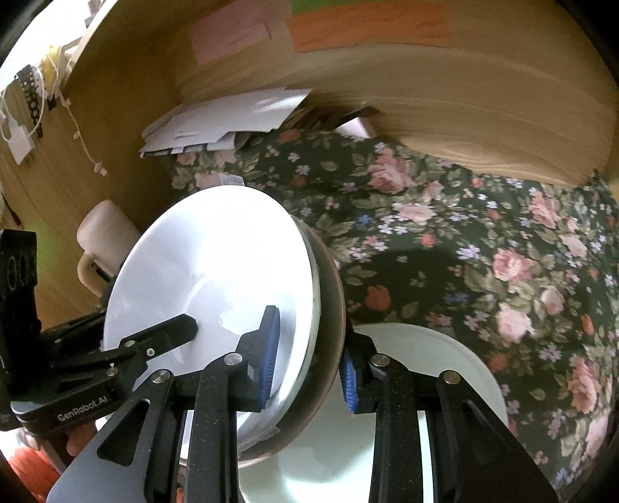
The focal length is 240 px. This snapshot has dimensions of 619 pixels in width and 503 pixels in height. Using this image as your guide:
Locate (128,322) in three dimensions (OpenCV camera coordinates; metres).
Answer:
(-0.119, 0.045, 0.126)

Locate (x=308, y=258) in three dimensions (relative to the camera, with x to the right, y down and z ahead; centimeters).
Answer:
(0.2, 0.1, 9.2)

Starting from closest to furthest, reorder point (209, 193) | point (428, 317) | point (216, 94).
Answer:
point (209, 193) → point (428, 317) → point (216, 94)

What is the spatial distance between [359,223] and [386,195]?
0.199ft

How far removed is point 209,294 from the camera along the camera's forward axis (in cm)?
15.2

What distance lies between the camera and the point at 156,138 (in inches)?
11.54

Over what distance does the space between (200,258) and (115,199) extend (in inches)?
10.86

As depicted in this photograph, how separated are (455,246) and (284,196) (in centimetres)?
22.7

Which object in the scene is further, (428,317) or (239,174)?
(239,174)

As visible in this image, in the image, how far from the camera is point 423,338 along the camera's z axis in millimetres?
149

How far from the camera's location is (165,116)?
33.3 centimetres

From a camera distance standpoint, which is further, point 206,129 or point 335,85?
point 335,85

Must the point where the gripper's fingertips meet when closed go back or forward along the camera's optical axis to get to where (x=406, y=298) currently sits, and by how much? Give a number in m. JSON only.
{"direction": "forward", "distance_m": 0.079}

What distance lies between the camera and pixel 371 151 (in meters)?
0.258

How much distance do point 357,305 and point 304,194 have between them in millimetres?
166

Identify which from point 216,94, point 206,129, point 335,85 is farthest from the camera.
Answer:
point 216,94

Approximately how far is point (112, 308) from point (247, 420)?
0.122 meters

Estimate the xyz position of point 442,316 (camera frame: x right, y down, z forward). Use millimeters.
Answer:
(125, 54, 185)

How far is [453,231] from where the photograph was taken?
0.239 metres

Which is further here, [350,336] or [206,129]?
[206,129]

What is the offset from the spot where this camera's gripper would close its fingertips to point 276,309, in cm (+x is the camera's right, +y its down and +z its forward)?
(-1.4, -1.1, -1.7)

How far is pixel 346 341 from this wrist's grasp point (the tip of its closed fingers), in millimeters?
43

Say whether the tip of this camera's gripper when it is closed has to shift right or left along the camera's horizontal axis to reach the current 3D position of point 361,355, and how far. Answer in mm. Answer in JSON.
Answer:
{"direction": "right", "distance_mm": 21}

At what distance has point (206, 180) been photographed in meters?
0.296

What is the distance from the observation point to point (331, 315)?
0.302 feet

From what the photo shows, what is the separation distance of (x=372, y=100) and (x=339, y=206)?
0.161m

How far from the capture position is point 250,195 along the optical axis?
0.121m
